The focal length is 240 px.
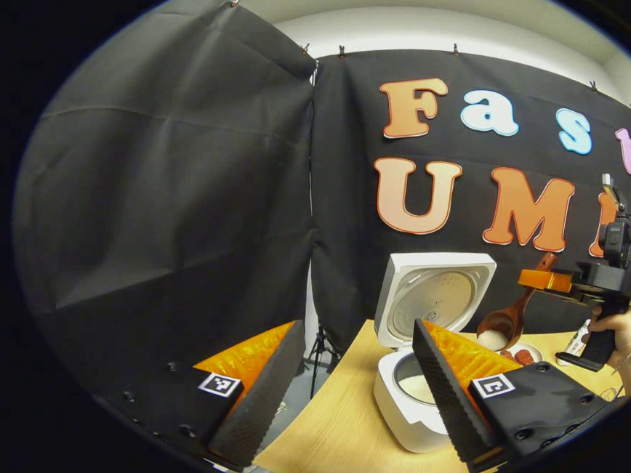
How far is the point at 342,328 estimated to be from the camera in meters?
1.098

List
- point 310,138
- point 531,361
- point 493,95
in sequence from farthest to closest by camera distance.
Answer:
point 310,138 → point 493,95 → point 531,361

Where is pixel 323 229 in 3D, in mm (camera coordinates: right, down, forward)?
(36, -32, 1022)

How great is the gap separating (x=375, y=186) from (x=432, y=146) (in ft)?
0.951

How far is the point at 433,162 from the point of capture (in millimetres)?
703

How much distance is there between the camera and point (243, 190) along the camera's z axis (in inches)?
26.21

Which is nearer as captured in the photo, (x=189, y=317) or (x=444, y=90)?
(x=189, y=317)

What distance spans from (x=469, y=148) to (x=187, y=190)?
87.9cm

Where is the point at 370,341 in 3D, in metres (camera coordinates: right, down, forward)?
(0.162, 0.392, 0.671)

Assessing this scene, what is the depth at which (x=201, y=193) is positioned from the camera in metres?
0.533

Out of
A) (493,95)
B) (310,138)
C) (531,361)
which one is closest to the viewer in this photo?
(531,361)

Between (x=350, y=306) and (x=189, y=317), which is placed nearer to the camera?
(x=189, y=317)

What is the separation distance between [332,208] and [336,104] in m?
0.553

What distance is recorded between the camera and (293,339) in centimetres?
13.3

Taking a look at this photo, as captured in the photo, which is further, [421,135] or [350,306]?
[350,306]

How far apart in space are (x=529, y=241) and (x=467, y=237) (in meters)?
0.248

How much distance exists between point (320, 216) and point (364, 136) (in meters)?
0.431

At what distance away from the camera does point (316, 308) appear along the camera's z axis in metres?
1.116

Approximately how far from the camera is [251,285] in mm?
718

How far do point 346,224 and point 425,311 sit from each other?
638mm

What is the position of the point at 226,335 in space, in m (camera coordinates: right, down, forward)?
(-0.285, 0.336, 0.617)

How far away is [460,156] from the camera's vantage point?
2.121 ft

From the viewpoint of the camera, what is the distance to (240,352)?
10.9 cm
